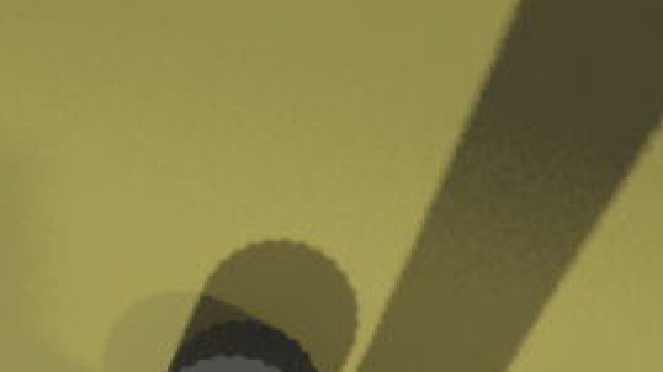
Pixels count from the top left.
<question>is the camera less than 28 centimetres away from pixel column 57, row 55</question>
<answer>Yes</answer>
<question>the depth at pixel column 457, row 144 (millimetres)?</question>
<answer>134</answer>
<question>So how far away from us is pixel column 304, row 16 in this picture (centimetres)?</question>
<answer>13.0</answer>
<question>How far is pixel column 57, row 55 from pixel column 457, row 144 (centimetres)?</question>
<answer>5.4</answer>
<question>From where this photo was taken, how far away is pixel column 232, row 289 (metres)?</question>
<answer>0.140</answer>
